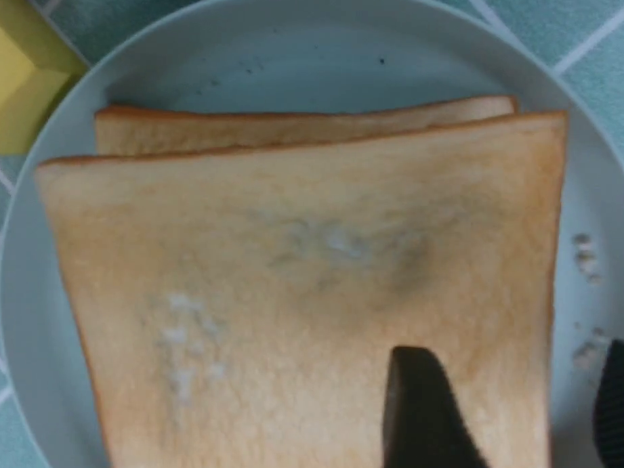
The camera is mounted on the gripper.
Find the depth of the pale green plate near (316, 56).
17.6 cm

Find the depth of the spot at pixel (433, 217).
14.2 cm

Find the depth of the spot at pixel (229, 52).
17.8 cm

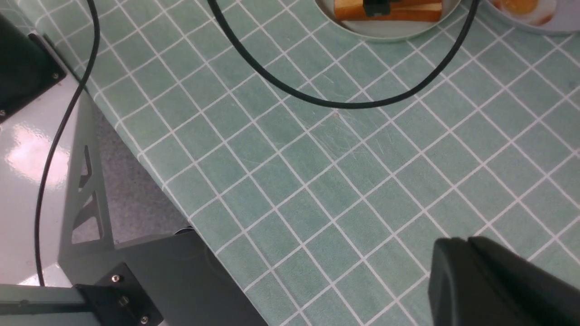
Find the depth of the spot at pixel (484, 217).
41.6 cm

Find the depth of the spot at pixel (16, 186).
49.4 cm

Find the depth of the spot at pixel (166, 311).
43.5 cm

